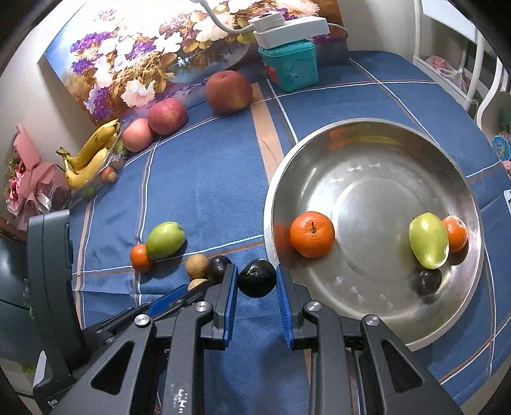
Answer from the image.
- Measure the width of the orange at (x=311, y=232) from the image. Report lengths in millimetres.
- ~38 mm
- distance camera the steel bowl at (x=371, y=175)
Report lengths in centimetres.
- ~18.4 cm
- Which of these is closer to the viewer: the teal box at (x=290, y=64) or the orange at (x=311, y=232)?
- the orange
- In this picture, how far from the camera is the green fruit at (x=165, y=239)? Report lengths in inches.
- ~7.7 in
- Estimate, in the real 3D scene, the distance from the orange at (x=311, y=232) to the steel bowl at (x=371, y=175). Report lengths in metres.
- ~0.107 m
